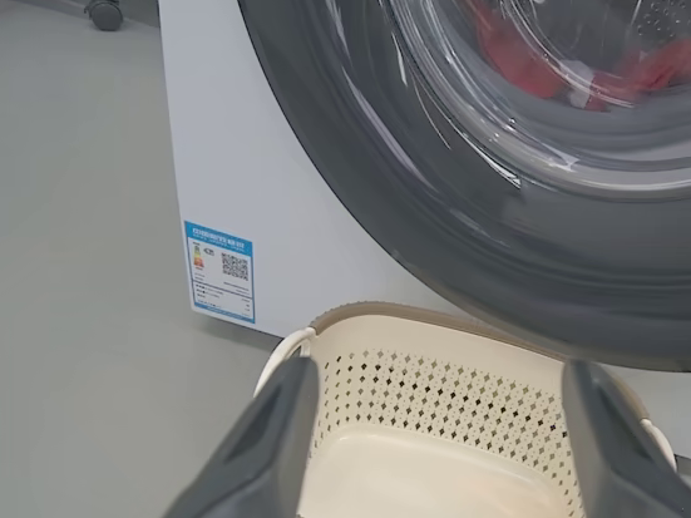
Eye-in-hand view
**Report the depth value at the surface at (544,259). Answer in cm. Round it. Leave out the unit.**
42

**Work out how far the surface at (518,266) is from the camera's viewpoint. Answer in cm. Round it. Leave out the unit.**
41

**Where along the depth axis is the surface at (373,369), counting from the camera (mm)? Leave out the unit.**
551

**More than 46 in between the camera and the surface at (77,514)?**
No

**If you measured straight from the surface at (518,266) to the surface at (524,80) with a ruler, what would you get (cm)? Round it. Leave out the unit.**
14

